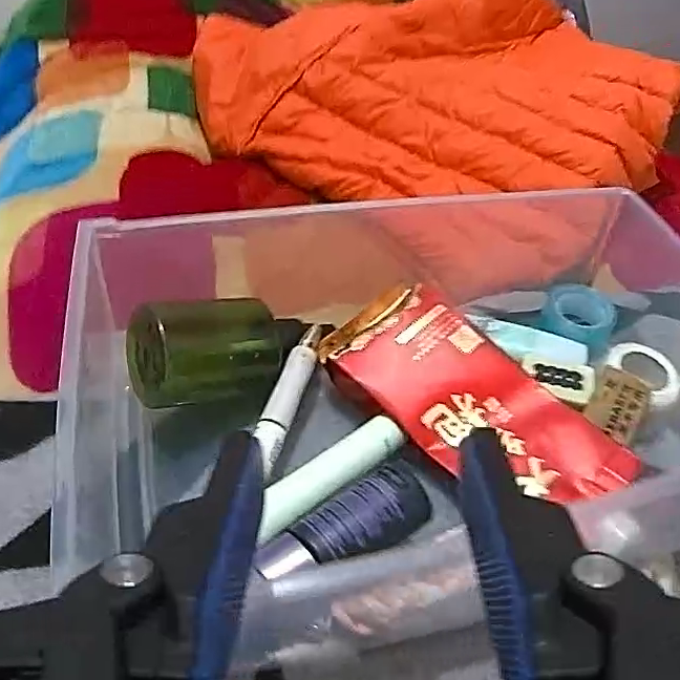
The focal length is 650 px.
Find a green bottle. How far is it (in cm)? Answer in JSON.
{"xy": [186, 349], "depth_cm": 23.2}
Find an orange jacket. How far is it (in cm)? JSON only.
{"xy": [466, 89], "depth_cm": 56.2}
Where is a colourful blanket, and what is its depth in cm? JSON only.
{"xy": [87, 89], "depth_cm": 62.7}
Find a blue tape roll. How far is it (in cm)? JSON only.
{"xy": [582, 316], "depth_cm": 32.1}
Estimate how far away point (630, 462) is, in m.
0.228
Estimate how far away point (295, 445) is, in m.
0.255
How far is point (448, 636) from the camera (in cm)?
19.5
